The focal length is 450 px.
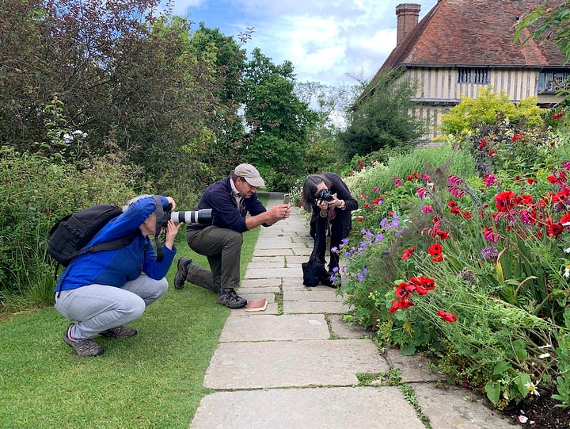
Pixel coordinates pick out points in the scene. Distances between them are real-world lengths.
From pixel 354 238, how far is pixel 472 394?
4654 mm

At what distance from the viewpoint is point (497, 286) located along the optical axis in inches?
92.7

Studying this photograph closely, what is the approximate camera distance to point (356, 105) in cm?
1512

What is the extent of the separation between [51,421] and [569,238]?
2.70 m

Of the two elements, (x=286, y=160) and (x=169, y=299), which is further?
(x=286, y=160)

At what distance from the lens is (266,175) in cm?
2492

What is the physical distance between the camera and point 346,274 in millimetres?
4305

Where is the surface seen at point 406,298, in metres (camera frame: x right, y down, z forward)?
(0.61, 0.42, 2.27)

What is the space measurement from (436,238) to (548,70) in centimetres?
2629

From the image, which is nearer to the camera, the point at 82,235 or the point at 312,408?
the point at 312,408

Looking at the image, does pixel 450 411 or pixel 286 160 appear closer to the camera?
pixel 450 411

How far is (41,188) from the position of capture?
4.31 m

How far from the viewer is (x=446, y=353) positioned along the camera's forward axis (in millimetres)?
2742

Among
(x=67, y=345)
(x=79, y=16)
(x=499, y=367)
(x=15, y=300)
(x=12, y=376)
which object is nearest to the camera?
(x=499, y=367)

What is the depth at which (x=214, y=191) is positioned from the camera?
438cm

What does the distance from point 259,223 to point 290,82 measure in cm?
2256

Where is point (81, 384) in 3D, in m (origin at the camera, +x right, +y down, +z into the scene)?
(-1.16, 0.97, 2.59)

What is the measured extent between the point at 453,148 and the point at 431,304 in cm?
710

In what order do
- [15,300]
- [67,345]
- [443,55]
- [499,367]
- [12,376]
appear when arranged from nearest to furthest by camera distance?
[499,367] < [12,376] < [67,345] < [15,300] < [443,55]

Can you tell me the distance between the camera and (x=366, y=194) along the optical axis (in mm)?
7270

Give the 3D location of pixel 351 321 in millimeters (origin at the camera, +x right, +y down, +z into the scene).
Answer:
(538, 859, 3646)

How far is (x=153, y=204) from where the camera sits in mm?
3051

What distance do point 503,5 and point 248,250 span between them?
1034 inches
